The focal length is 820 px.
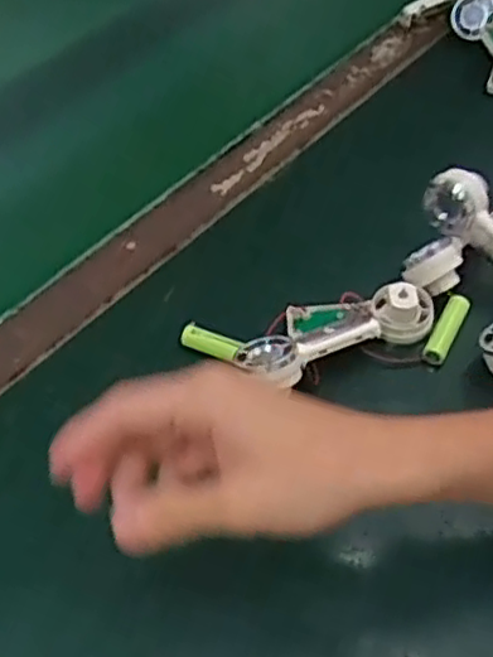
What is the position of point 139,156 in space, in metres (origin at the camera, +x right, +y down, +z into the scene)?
(-0.104, -0.166, 0.797)

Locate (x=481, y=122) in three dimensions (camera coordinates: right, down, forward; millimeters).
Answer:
(195, -171, 682)

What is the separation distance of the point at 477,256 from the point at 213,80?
303 mm

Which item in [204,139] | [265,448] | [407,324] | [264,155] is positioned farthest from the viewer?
[204,139]

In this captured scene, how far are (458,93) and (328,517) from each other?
470 millimetres

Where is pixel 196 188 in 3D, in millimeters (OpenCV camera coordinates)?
(-40, -110, 645)

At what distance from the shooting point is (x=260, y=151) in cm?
66.5

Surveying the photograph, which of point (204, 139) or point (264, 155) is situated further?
point (204, 139)

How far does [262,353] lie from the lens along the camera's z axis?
0.500 m

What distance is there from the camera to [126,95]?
73.9 centimetres

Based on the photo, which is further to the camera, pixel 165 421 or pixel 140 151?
pixel 140 151

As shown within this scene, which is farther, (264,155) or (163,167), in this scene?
(163,167)

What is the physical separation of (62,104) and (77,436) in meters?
0.475

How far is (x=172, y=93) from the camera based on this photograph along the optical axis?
28.73 inches

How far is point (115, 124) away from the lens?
77.0 cm

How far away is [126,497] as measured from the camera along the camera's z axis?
36.8 cm

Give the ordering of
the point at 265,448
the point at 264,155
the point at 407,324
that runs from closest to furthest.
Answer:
the point at 265,448 → the point at 407,324 → the point at 264,155

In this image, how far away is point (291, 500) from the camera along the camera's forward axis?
0.345 metres

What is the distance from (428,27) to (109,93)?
0.296 meters

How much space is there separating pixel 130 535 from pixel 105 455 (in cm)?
3.6

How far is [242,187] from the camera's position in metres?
0.629

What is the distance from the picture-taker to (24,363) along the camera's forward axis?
54.3cm

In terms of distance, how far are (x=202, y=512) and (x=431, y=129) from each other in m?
0.480
